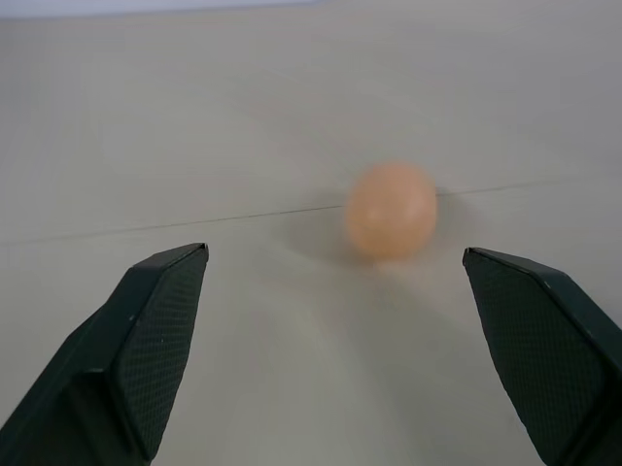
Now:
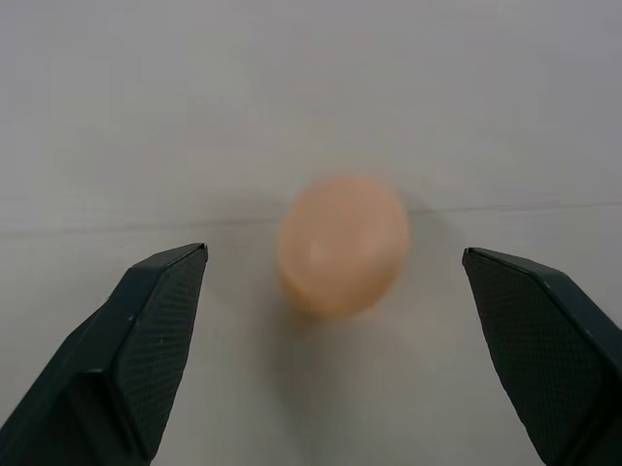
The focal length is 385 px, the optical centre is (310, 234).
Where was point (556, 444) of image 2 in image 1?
on the gripper
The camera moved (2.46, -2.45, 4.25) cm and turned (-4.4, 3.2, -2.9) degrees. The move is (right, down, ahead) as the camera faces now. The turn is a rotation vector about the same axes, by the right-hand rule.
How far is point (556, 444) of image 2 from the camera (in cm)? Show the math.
Same point in image 1: it moves with the camera, so can't triangulate
Depth by eye ≈ 6.5 cm
